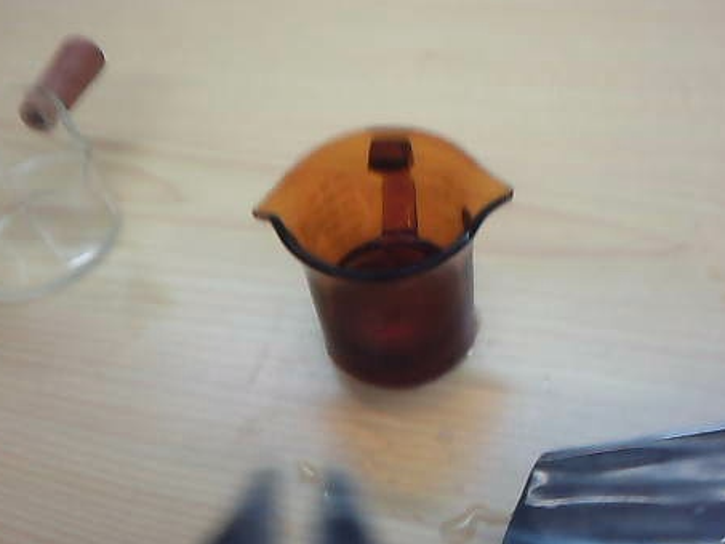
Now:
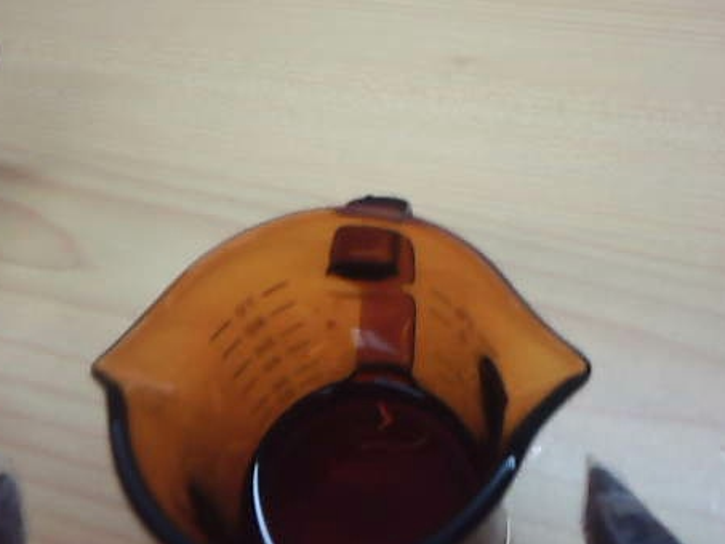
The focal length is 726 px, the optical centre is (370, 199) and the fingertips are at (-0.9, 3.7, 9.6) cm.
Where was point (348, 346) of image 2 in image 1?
[377, 215]
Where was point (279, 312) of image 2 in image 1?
[341, 192]
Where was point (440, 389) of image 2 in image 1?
[432, 236]
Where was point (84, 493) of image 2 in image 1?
[217, 323]
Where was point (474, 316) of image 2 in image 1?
[453, 179]
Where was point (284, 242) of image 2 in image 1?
[344, 148]
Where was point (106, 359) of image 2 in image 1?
[266, 205]
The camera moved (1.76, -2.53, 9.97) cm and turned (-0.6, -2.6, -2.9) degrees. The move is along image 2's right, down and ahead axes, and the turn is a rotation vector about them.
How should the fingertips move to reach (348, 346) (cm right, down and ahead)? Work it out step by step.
In image 1: (377, 215)
Lens distortion: small
With the camera's turn undone = (377, 215) rotated by (0.6, 2.6, 2.9) degrees = (409, 209)
Disparity in y = 209 − 346 = -137 px
Pixels from centre = 209 − 199 = 10 px
Depth = (focal length × move down − pixels from centre × move ahead) ÷ disparity = (726 × (-2.53) − 10 × 9.97) ÷ (-137) = (-1836.78 − 99.7) ÷ (-137) = -1936.48 ÷ (-137) = 14.1 cm
Right of the camera = (x − centre x) × depth ÷ focal length = (348 − 370) × 14.1 ÷ 726 = -0.4 cm
Down from the camera = (y − centre y) × depth ÷ focal length = (346 − 199) × 14.1 ÷ 726 = 2.9 cm
From the fingertips = (right, down, depth) − fingertips = (-0.4, 2.9, 14.1) − (-0.9, 3.7, 9.6) = (0.5, -0.8, 4.5) cm
Between the fingers? no
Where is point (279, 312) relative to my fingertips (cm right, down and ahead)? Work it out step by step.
In image 1: (341, 192)
Lens distortion: small
With the camera's turn undone = (341, 192) rotated by (0.6, 2.6, 2.9) degrees = (375, 184)
Disparity in y = 184 − 312 = -128 px
Pixels from centre = 184 − 199 = -15 px
Depth = (focal length × move down − pixels from centre × move ahead) ÷ disparity = (726 × (-2.53) − (-15) × 9.97) ÷ (-128) = (-1836.78 − (-149.55)) ÷ (-128) = -1687.23 ÷ (-128) = 13.2 cm
Right of the camera = (x − centre x) × depth ÷ focal length = (279 − 370) × 13.2 ÷ 726 = -1.7 cm
Down from the camera = (y − centre y) × depth ÷ focal length = (312 − 199) × 13.2 ÷ 726 = 2.1 cm
From the fingertips = (right, down, depth) − fingertips = (-1.7, 2.1, 13.2) − (-0.9, 3.7, 9.6) = (-0.8, -1.6, 3.6) cm
Between the fingers? no
